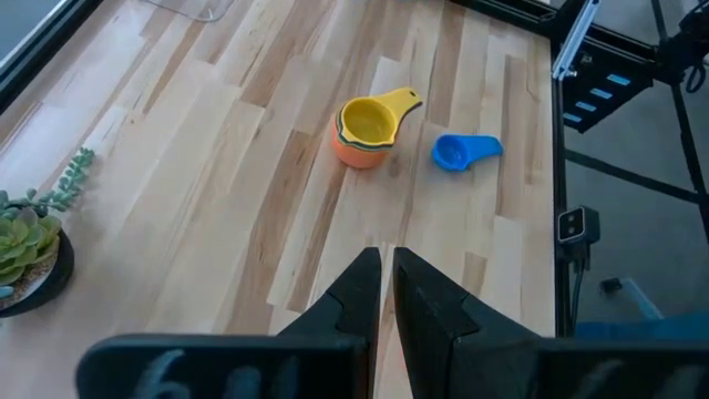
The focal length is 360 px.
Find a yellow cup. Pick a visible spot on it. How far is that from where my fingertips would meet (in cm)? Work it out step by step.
Where the fingertips would meet: at (390, 265), depth ≈ 11.0 cm
Yellow cup: at (370, 116), depth ≈ 47.6 cm
Forward = object depth - fingertip depth = 47.6 - 11.0 = 36.6 cm
Right of the fingertips ≈ 0.8 cm
Down from the fingertips ≈ -13.3 cm
Total distance = √(forward² + right² + down²) = √(36.6² + 0.8² + (-13.3)²) = 38.9 cm
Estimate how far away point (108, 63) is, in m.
0.475
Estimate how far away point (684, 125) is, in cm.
217.4
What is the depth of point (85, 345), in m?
0.346
